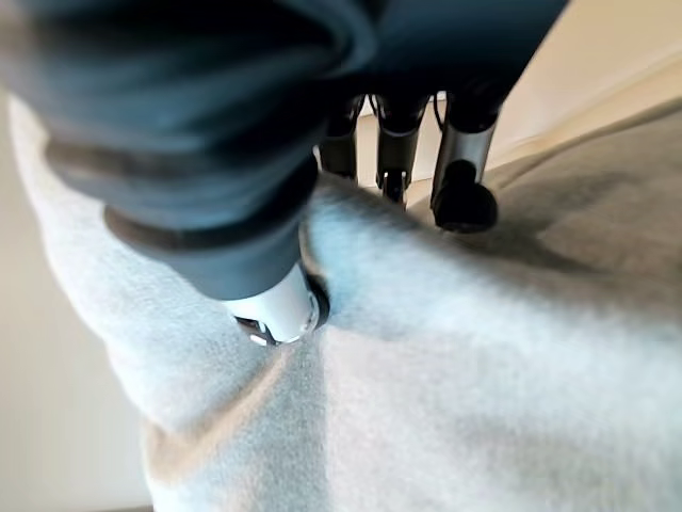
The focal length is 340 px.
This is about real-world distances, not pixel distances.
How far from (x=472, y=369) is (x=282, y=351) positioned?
63mm

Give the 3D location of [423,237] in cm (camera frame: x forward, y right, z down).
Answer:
(10.5, 3.1, -1.1)

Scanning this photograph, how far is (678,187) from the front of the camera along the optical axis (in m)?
0.126

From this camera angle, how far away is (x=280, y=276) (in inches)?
3.42

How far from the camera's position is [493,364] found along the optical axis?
103mm

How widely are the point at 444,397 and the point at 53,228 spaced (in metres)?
0.129

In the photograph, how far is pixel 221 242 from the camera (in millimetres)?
67

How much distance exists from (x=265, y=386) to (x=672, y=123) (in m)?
0.220

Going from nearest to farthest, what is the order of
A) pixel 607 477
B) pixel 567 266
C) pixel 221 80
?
pixel 221 80
pixel 607 477
pixel 567 266

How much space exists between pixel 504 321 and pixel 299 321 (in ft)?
0.204

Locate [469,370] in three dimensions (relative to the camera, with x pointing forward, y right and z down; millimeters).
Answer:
(104, 45, 31)

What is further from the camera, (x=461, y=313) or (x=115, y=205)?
(x=461, y=313)

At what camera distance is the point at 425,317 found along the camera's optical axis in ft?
0.354

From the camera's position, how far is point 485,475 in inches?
3.78

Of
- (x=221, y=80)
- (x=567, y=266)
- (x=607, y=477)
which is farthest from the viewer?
(x=567, y=266)

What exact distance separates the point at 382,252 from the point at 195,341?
0.068 metres

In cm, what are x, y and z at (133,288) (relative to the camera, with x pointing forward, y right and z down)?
(10.2, -5.8, 0.5)

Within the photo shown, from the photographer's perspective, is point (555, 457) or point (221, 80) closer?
point (221, 80)

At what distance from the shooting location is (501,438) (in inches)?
3.84

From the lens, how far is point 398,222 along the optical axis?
0.105 m

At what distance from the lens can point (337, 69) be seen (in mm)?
52

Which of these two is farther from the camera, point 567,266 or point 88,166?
point 567,266

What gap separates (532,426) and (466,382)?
20 mm
